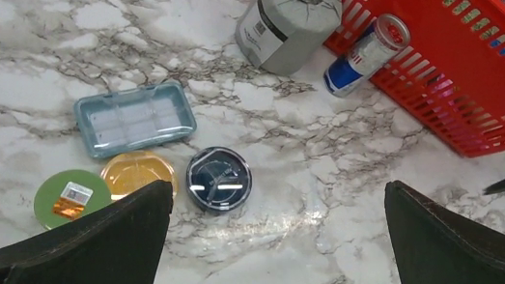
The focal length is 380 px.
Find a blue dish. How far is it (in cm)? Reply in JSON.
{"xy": [126, 121], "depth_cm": 40.6}
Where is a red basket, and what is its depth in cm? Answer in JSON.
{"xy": [489, 101], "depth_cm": 52.1}
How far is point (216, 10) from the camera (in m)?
0.528
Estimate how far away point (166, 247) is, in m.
0.385
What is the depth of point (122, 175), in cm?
37.9
